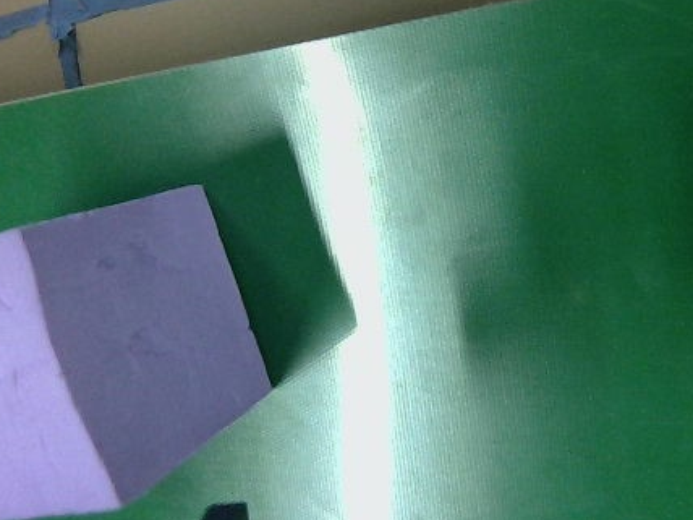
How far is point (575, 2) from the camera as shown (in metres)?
0.151

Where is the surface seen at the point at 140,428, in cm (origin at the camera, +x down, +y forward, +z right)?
(3.5, 16.3, -4.3)

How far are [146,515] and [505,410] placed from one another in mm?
118

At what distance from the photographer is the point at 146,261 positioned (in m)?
0.177

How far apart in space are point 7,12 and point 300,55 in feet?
0.591

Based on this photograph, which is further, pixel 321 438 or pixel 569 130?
pixel 321 438

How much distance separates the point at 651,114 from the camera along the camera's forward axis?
0.496 ft

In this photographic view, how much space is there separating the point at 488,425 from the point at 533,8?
0.097 m

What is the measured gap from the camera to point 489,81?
0.164m

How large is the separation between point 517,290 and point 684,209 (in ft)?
0.135

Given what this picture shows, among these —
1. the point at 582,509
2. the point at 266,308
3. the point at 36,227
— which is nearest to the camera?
the point at 36,227

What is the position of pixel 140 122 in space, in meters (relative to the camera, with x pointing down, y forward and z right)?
(-0.037, 0.205, -0.055)

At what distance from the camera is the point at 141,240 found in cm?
17.8

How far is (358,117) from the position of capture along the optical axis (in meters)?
0.179

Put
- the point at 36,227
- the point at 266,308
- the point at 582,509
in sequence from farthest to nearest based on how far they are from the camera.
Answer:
1. the point at 266,308
2. the point at 582,509
3. the point at 36,227

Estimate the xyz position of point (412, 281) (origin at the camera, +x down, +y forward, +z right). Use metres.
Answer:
(0.005, 0.182, 0.016)

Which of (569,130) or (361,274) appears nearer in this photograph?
(569,130)

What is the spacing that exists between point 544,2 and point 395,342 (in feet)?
0.287

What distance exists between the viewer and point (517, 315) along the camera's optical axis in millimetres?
173

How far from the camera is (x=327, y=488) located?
203 millimetres

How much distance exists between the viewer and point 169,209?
0.618ft

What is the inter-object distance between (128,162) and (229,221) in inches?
1.33
